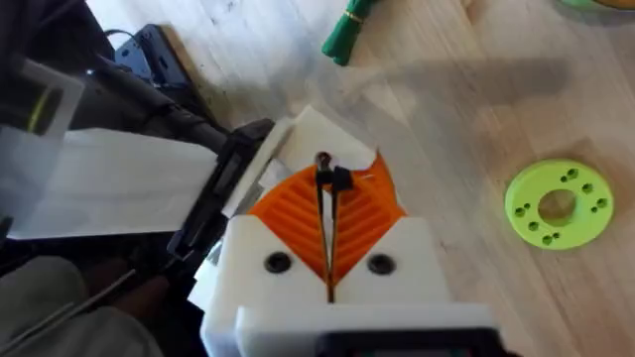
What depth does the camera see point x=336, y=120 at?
Around 22 cm.
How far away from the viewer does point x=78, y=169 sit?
Around 17 cm.
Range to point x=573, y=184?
Around 34 cm.
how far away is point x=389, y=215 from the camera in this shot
Around 16 cm.
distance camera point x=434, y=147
Around 38 cm.
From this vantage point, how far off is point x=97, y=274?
Around 117 cm.
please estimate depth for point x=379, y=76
Around 38 cm.
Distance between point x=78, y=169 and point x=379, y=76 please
Around 29 cm.
